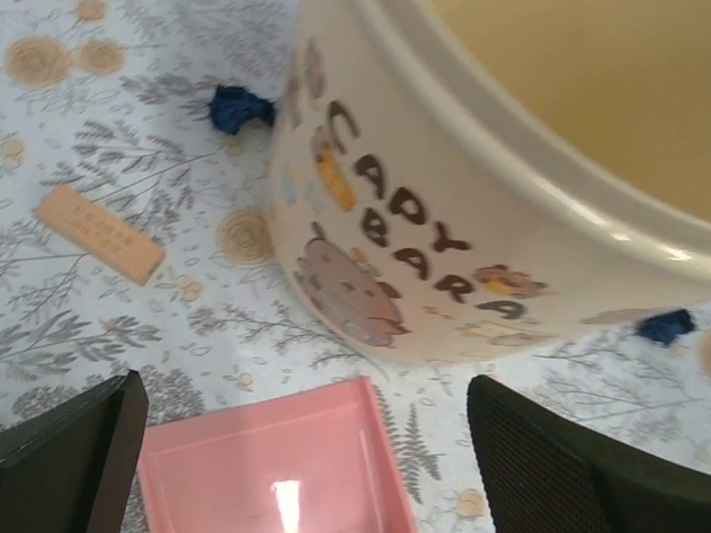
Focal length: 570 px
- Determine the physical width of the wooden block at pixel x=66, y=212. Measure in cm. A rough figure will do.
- Probably around 3 cm.
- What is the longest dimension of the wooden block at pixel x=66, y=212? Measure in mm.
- Maybe 78 mm.
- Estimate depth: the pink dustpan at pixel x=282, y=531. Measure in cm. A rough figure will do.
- It's 32 cm away.
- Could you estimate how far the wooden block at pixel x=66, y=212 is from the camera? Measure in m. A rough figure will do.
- Its depth is about 0.33 m.
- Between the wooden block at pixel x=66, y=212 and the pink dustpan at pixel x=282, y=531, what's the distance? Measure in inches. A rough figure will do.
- That's roughly 9 in.
